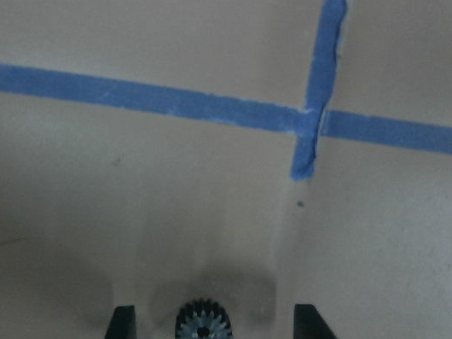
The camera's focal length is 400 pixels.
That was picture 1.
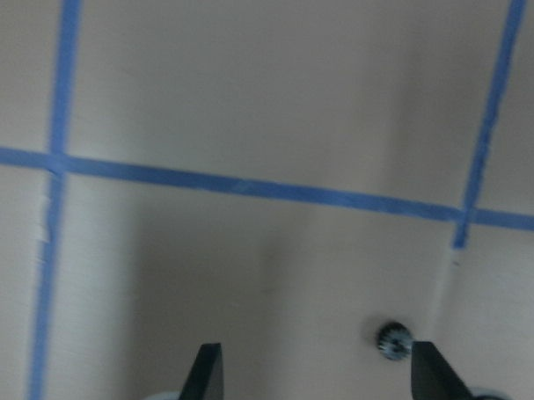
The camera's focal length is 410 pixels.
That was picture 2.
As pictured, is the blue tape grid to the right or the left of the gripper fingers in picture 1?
right
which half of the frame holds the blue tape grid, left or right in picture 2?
left
